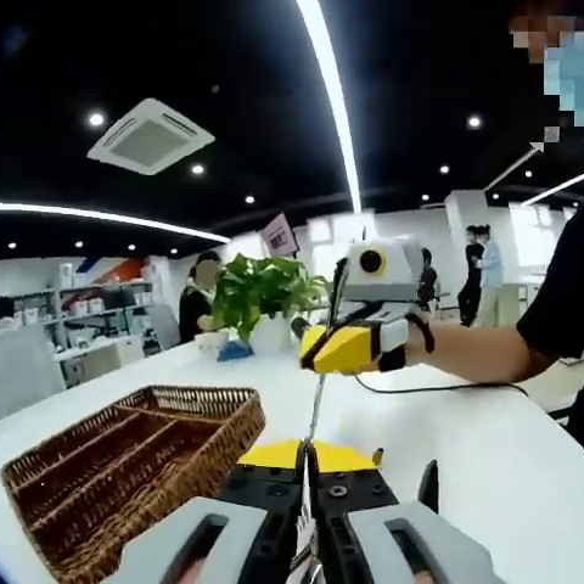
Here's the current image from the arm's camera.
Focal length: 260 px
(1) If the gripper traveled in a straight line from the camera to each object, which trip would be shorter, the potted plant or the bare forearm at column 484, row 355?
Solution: the bare forearm
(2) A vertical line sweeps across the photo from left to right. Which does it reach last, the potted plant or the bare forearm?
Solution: the bare forearm
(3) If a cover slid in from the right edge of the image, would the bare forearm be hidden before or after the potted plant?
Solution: before
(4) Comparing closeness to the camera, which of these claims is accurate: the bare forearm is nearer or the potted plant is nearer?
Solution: the bare forearm is nearer
